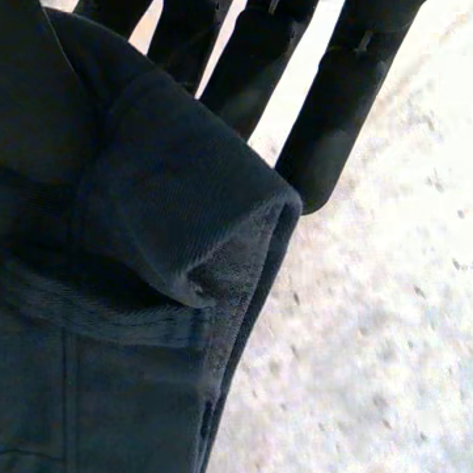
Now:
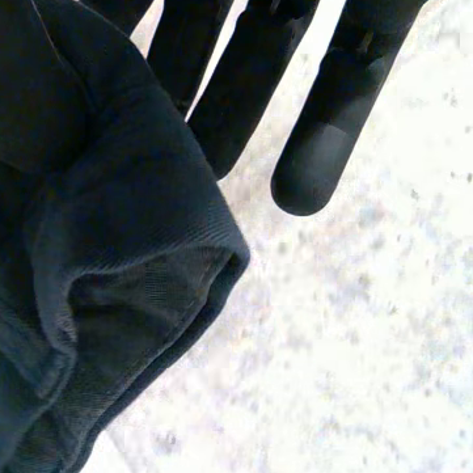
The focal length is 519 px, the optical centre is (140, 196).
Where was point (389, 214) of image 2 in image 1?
[393, 316]
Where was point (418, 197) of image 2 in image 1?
[423, 293]
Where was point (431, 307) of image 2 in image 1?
[467, 430]
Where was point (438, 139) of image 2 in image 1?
[432, 227]
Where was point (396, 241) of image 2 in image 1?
[408, 349]
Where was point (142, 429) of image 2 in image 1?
out of view
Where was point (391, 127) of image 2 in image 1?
[377, 217]
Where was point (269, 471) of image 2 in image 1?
out of view
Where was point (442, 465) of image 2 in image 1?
out of view
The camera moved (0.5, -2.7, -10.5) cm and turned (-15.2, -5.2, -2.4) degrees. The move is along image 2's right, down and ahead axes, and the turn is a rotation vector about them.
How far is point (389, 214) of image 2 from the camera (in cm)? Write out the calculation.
Match in image 1: (393, 316)
Lens distortion: small
Without the rotation = (393, 316) rotated by (15.2, 5.2, 2.4) degrees = (443, 190)
Disparity in x = 443 - 389 = 54 px
Pixels from centre = 443 - 140 = 303 px
Depth = (focal length * move right - pixels from centre * move ahead) / disparity = (519 * 0.5 - 303 * (-10.5)) / 54 = (259.5 - (-3181.5)) / 54 = 3441 / 54 = 63.7 cm
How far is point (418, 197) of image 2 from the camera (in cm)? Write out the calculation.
Match in image 1: (423, 293)
Lens distortion: small
Without the rotation = (423, 293) rotated by (15.2, 5.2, 2.4) degrees = (480, 169)
Disparity in x = 480 - 418 = 62 px
Pixels from centre = 480 - 140 = 340 px
Depth = (focal length * move right - pixels from centre * move ahead) / disparity = (519 * 0.5 - 340 * (-10.5)) / 62 = (259.5 - (-3570)) / 62 = 3829.5 / 62 = 61.8 cm
